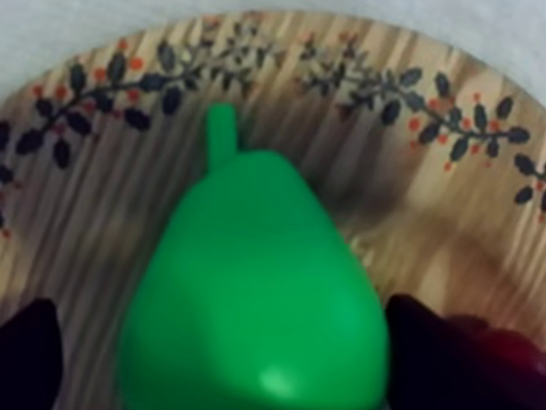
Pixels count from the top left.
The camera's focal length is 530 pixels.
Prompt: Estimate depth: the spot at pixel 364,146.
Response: 16.1cm

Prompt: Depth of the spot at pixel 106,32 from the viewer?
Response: 15.3cm

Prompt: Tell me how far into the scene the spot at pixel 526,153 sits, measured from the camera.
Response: 16.8cm

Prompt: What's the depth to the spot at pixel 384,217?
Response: 16.7cm

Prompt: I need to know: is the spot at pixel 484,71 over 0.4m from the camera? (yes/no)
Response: no

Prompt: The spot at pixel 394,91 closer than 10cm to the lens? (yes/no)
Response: no

